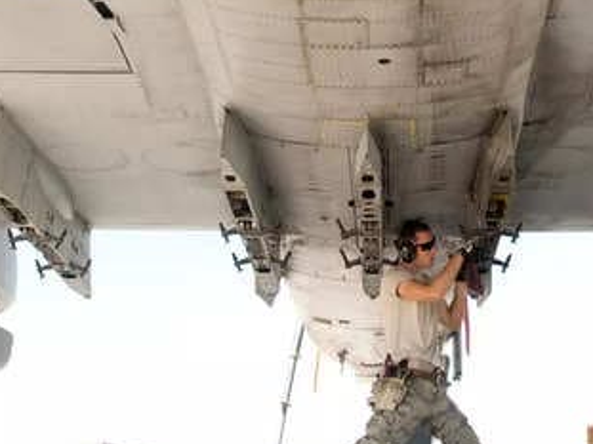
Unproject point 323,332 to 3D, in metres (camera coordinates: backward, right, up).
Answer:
(-14.86, 0.39, -1.55)

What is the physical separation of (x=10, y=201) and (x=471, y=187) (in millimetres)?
4643

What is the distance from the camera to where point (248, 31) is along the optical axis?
734 cm

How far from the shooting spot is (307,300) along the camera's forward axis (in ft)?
43.5

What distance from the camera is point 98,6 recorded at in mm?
8431

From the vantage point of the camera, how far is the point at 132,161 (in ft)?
38.2

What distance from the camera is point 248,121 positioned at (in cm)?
851

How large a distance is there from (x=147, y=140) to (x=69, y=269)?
7.54 feet

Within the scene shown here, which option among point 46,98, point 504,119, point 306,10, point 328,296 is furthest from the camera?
point 328,296

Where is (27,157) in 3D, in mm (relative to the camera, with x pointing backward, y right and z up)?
(-11213, -2805, 699)

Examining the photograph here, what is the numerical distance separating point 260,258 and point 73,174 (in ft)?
9.71

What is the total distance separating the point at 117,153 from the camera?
37.7ft

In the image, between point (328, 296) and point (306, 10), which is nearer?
point (306, 10)

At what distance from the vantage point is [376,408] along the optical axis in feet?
25.6

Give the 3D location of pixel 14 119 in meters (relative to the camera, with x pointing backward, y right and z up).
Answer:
(-10.91, -2.87, 1.07)

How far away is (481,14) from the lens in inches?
276

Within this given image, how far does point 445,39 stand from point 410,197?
248 centimetres

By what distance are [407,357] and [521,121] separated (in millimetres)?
2158

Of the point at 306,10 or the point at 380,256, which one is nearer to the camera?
the point at 306,10

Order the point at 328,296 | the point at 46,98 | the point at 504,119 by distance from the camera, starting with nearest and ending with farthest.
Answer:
1. the point at 504,119
2. the point at 46,98
3. the point at 328,296

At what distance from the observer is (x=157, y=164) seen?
1170 cm

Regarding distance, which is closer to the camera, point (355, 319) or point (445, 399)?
point (445, 399)

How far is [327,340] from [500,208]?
664 cm
